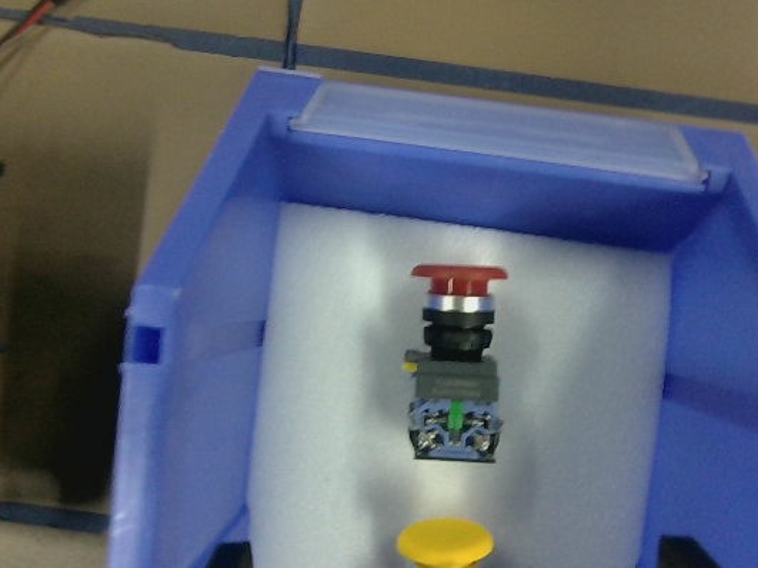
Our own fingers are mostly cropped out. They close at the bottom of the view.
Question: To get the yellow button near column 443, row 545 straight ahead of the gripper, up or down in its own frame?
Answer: Down.

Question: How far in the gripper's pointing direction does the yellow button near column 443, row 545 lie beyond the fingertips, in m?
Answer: ~0.102 m.

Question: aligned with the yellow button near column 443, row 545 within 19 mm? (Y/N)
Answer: N.

